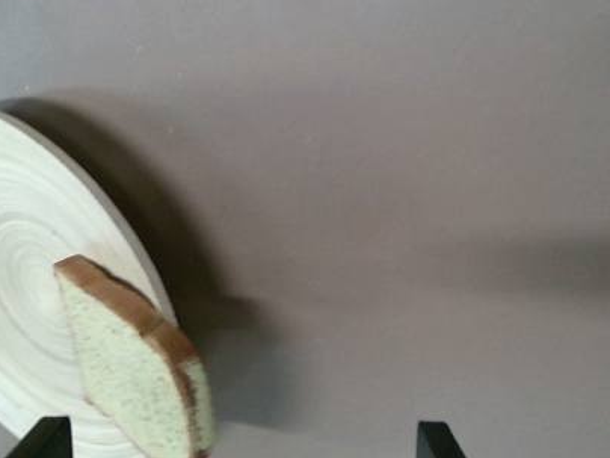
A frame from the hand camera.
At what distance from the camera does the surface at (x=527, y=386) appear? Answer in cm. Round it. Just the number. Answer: 29
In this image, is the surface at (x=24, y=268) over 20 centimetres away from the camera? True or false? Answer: True
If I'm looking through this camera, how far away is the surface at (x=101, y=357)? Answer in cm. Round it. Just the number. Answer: 37
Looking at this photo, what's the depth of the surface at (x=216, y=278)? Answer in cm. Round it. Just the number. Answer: 36
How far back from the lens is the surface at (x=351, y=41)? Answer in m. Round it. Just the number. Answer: 0.26
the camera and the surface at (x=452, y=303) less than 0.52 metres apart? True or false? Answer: True
